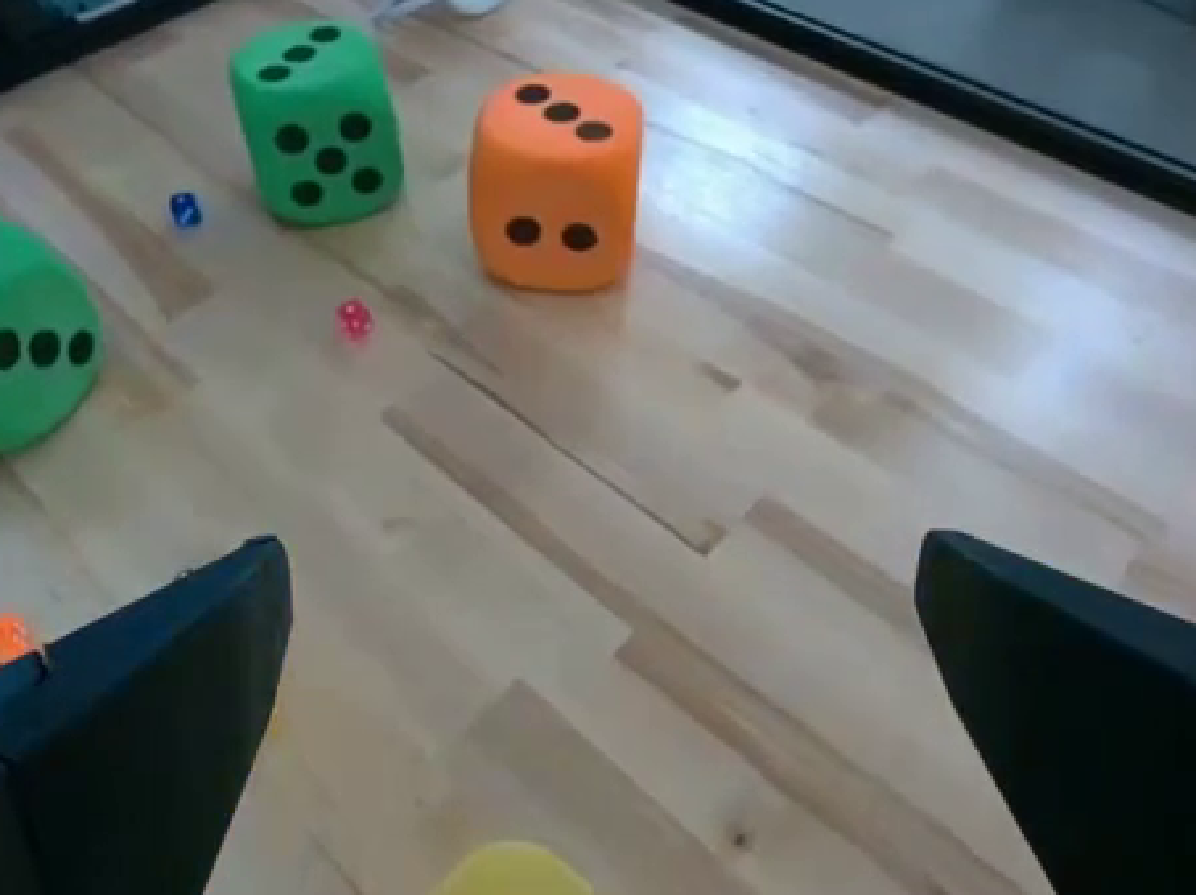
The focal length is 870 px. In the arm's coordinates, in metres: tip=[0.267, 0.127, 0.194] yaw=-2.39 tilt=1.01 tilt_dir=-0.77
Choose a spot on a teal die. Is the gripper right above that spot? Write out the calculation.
Teal die: at (307, 77)
Going straight down, the gripper lands at: (627, 889)
Offset right in the picture ≈ -0.144 m
Offset up in the picture ≈ 0.352 m
Picture right, in the arm's axes = (cos(yaw), sin(yaw)) = (cos(-2.39), sin(-2.39)) = (-0.731, -0.683)
Picture up, in the arm's axes = (-sin(yaw), cos(yaw)) = (0.683, -0.731)
Move = offset right · picture right + offset up · picture up = -0.144 · (-0.731, -0.683) + 0.352 · (0.683, -0.731) = (0.346, -0.159) m
Goal = tip + move = (0.267, 0.127) + (0.346, -0.159) = (0.613, -0.032) m
Length of the move = √(0.346² + (-0.159)²) = 0.381 m
Lined up (within 0.02 m)? 0.381 ≥ 0.02, so no
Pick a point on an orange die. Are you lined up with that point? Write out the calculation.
Orange die: at (561, 125)
Going straight down, the gripper lands at: (627, 889)
Offset right in the picture ≈ -0.017 m
Offset up in the picture ≈ 0.307 m
Picture right, in the arm's axes = (cos(yaw), sin(yaw)) = (cos(-2.39), sin(-2.39)) = (-0.731, -0.683)
Picture up, in the arm's axes = (-sin(yaw), cos(yaw)) = (0.683, -0.731)
Move = offset right · picture right + offset up · picture up = -0.017 · (-0.731, -0.683) + 0.307 · (0.683, -0.731) = (0.222, -0.213) m
Goal = tip + move = (0.267, 0.127) + (0.222, -0.213) = (0.489, -0.086) m
Length of the move = √(0.222² + (-0.213)²) = 0.308 m
Lined up (within 0.02 m)? 0.308 ≥ 0.02, so no
